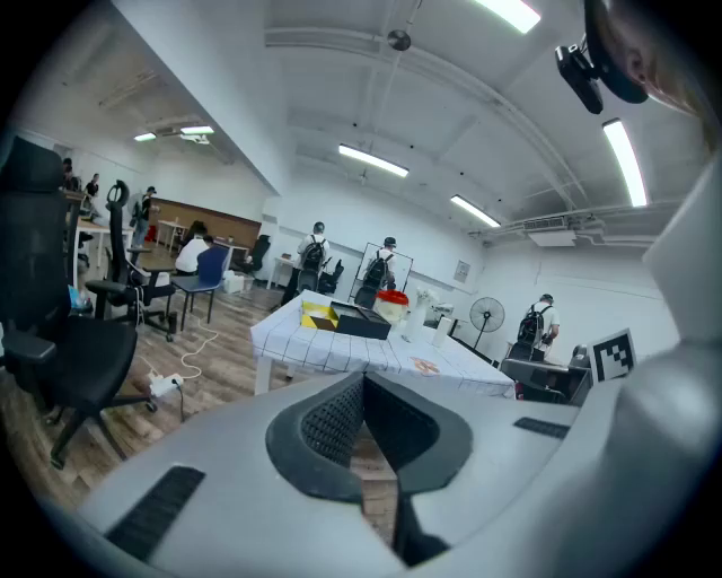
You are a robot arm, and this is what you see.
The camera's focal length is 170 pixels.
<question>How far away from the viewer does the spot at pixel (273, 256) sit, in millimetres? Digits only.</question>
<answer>3691</answer>
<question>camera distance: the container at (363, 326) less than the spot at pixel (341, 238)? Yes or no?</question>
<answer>Yes.</answer>
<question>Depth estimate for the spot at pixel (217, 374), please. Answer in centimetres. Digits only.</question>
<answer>96.2</answer>
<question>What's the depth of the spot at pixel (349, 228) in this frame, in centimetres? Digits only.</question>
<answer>389.3</answer>
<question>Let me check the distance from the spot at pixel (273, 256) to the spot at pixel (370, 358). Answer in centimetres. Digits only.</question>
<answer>389.9</answer>
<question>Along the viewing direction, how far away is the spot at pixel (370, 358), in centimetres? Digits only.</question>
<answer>55.7</answer>
